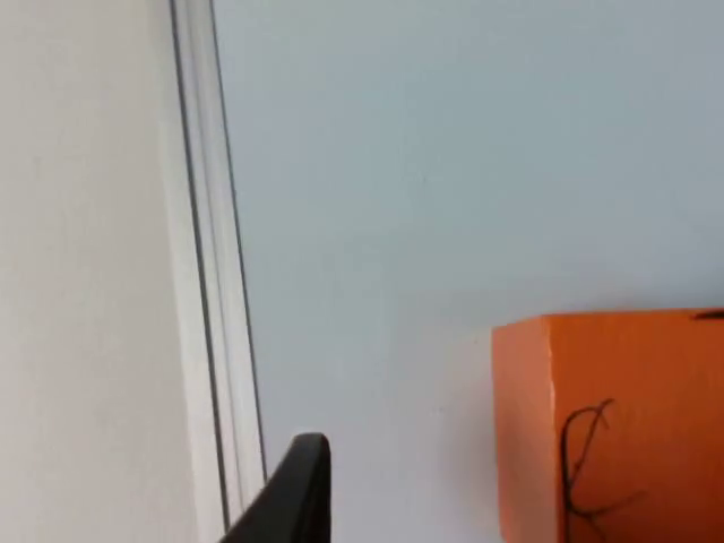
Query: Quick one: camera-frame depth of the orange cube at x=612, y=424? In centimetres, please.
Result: 12.8 centimetres
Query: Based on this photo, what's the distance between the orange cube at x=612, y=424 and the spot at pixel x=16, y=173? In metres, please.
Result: 0.162 metres
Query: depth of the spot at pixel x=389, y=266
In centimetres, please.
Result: 18.5 centimetres
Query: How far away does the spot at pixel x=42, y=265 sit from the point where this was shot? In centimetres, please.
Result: 18.5 centimetres
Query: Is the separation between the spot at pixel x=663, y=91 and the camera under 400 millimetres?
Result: yes
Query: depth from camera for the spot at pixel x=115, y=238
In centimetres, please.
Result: 18.8 centimetres
